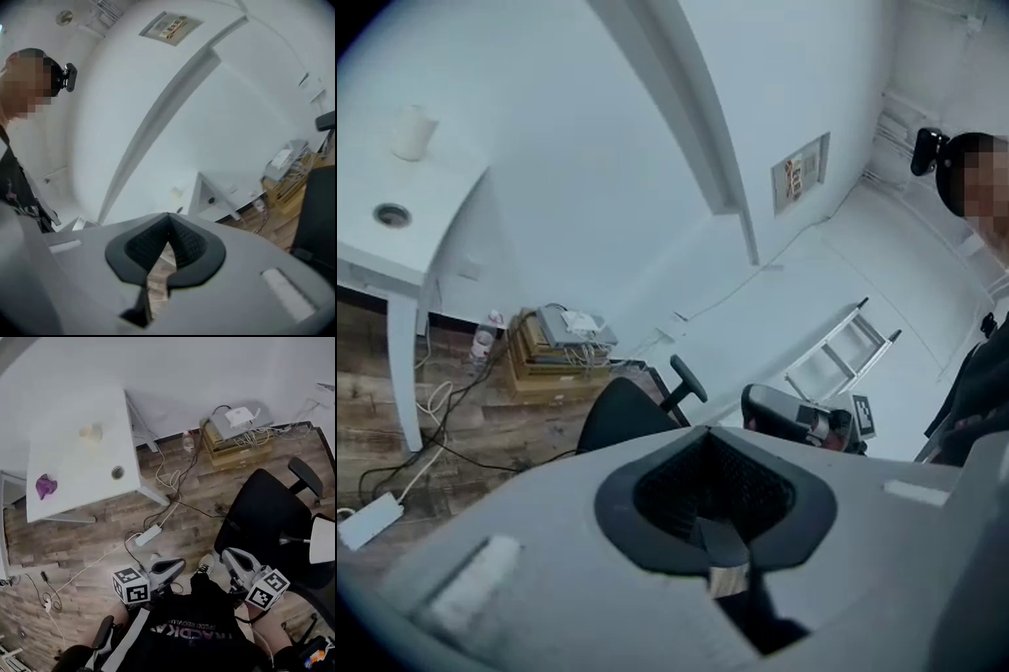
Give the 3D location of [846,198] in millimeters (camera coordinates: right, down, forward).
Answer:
(1642, -1369, 1253)

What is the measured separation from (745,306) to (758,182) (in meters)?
0.99

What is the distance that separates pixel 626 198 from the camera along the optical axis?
30.47 inches

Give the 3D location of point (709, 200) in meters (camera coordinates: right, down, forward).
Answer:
(0.183, -0.770, 0.974)

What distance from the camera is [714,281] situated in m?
1.50

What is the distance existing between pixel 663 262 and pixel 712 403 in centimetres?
120.7

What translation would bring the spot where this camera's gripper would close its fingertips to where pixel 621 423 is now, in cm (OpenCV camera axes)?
(-18.1, 20.4, 45.1)

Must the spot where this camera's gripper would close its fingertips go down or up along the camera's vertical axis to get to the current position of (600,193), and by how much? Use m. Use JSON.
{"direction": "up", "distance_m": 0.624}

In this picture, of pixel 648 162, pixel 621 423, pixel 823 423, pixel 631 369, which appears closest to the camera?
pixel 823 423

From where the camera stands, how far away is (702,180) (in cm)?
85.3

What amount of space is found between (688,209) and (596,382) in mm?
1123

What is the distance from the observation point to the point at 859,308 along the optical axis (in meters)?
1.08

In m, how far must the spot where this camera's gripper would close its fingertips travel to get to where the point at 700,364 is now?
1.64

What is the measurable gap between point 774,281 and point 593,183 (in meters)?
1.48

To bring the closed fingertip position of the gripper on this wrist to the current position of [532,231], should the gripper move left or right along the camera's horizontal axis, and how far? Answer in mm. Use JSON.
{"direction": "left", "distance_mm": 602}

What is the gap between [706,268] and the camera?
4.418ft

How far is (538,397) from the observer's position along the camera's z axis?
892 millimetres

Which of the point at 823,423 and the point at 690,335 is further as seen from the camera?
the point at 690,335

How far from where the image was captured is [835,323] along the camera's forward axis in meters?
1.26

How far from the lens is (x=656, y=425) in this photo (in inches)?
26.96

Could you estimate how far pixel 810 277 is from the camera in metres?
1.39

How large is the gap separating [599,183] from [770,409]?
92.2 centimetres

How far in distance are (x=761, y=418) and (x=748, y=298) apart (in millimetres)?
1563

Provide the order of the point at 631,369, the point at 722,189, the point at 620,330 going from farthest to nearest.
the point at 631,369 → the point at 620,330 → the point at 722,189

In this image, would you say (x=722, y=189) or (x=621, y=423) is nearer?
(x=621, y=423)

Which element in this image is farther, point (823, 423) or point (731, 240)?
point (731, 240)

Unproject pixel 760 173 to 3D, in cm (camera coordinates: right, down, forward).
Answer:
(41.1, -82.2, 76.1)
